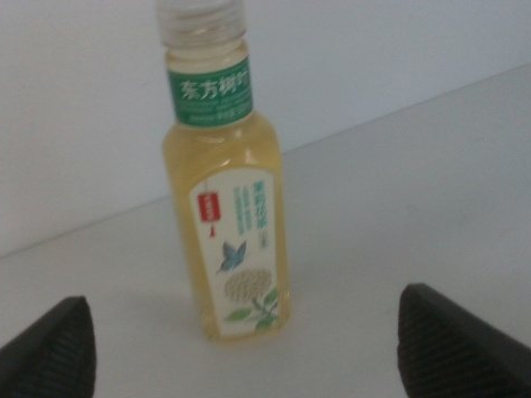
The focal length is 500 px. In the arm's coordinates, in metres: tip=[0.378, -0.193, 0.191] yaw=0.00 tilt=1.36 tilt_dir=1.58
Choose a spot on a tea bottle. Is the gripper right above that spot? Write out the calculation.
Tea bottle: pixel (228, 221)
Where the gripper would land: below the image
Gap right in the image ≈ -0.011 m
Gap up in the image ≈ 0.133 m
Image right, in the arm's axes = (cos(yaw), sin(yaw)) = (cos(0.00), sin(0.00)) = (1.000, 0.000)
Image up, in the arm's axes = (-sin(yaw), cos(yaw)) = (0.000, 1.000)
Move = gap right × image right + gap up × image up = -0.011 × (1.000, 0.000) + 0.133 × (0.000, 1.000) = (-0.011, 0.133) m
Goal = tip + move = (0.378, -0.193) + (-0.011, 0.133) = (0.367, -0.060) m
Distance to move = √((-0.011)² + 0.133²) = 0.133 m
Lined up (within 0.02 m)? 0.133 ≥ 0.02, so no
